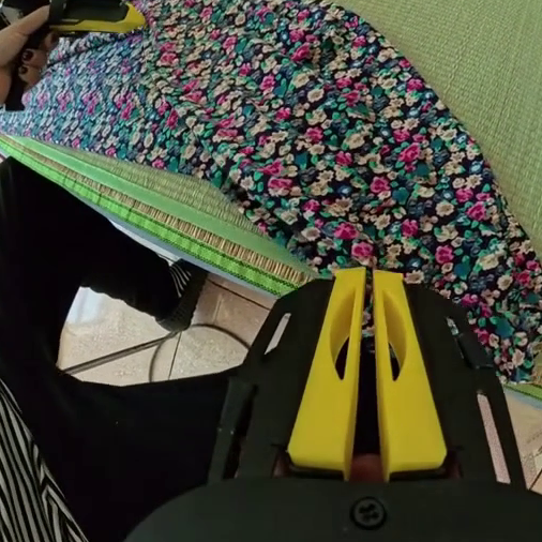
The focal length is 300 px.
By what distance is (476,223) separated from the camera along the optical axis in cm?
16.3

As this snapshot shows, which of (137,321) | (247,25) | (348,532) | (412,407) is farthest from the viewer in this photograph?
(137,321)

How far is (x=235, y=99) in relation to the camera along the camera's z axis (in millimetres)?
224

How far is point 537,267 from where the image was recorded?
0.151m

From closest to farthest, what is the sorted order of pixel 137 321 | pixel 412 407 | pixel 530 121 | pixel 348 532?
pixel 348 532 → pixel 412 407 → pixel 530 121 → pixel 137 321

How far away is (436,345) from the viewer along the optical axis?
7.4cm

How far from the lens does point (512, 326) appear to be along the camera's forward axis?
0.153 meters

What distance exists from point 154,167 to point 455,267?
25.4cm

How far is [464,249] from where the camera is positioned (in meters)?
0.166

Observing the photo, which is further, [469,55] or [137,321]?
[137,321]

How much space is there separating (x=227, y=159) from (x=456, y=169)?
6.55 inches

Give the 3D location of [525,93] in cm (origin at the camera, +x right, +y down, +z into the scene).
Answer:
(20.4, -16.3, 16.9)

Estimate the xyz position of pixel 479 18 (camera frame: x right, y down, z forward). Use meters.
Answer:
(0.175, -0.254, 0.183)

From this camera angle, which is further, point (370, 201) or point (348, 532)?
point (370, 201)

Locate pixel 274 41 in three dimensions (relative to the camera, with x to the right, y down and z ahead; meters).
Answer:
(-0.012, -0.201, 0.228)

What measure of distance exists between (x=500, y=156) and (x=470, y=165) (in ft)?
0.119

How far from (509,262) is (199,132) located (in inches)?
9.94

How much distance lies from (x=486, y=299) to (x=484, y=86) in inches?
7.18

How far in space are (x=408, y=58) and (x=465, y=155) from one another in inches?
4.19

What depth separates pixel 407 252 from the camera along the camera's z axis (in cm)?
18.1

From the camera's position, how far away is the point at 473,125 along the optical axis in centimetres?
18.1

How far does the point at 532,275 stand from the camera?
0.153 m

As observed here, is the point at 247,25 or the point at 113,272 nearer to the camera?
the point at 247,25
